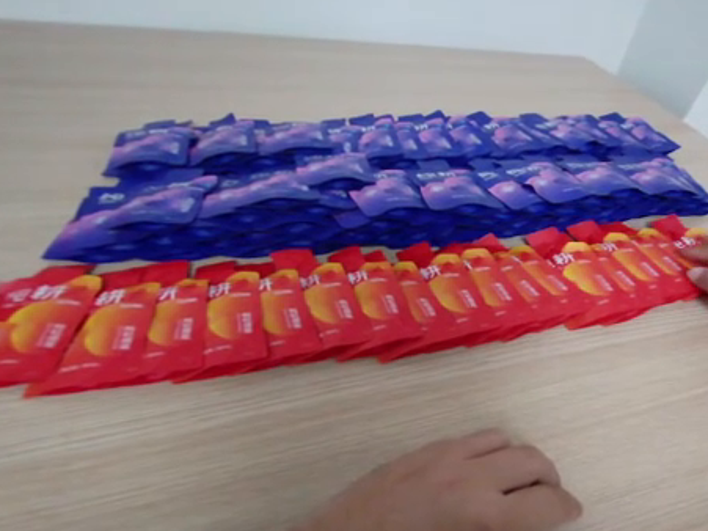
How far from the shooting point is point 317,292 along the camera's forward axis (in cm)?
39.4

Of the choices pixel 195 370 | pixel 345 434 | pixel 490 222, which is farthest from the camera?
pixel 490 222

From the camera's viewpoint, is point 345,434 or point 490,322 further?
point 490,322

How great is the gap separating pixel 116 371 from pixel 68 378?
0.026m

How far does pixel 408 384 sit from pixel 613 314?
0.183 metres

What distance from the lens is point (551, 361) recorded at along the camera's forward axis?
0.339 meters

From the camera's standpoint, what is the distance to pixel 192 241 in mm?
449

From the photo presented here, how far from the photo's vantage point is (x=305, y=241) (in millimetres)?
446

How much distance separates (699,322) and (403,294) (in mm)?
256

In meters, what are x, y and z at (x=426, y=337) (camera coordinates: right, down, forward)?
(0.051, 0.069, 0.349)

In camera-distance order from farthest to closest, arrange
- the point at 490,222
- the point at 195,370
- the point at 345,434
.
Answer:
the point at 490,222 > the point at 195,370 > the point at 345,434

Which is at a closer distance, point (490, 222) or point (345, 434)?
point (345, 434)

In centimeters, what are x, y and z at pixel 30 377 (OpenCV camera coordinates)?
(-18.6, 9.3, 35.9)

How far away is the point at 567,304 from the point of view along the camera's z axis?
35.9cm

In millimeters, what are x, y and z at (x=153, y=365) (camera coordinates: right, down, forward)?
(-120, 85, 352)

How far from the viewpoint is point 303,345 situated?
0.353 meters

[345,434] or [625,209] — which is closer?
[345,434]

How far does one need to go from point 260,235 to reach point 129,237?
0.090 meters

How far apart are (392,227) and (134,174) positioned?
258 millimetres

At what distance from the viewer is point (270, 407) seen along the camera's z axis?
326mm

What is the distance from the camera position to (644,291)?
367mm

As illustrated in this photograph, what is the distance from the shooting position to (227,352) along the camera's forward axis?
13.84 inches

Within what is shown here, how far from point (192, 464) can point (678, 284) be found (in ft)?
1.310
